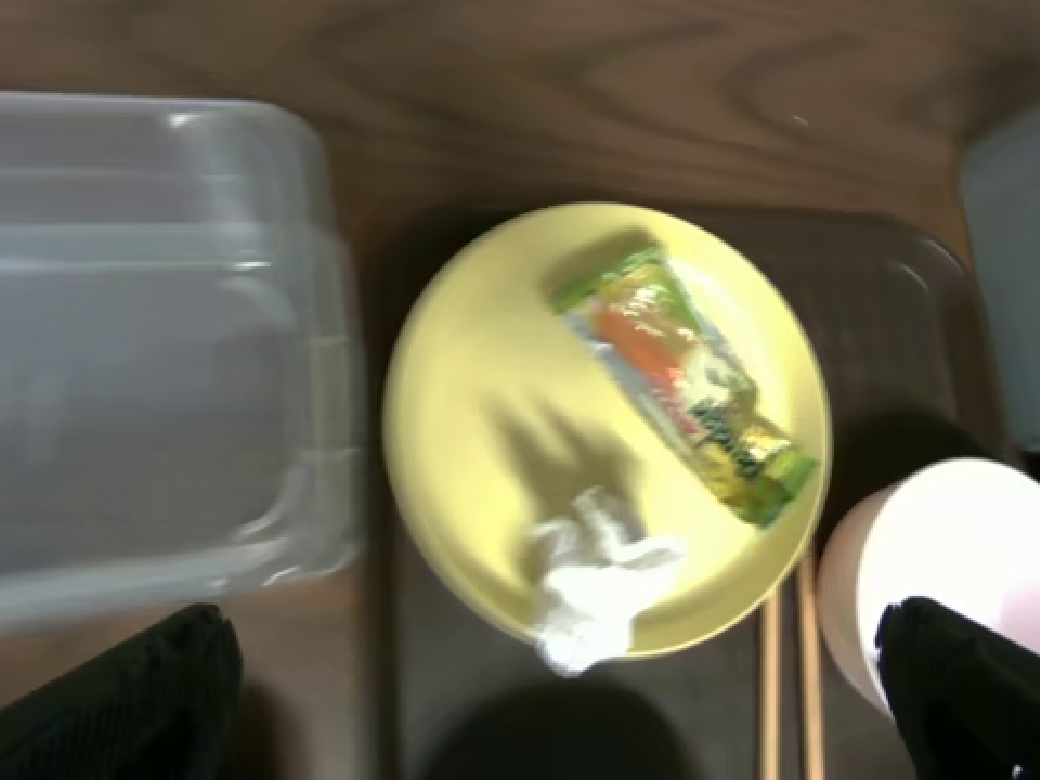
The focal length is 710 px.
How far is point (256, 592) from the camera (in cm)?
26.0
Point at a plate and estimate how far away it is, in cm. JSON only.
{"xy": [516, 430], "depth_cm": 29.2}
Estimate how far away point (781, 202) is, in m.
0.345
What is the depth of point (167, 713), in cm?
8.2
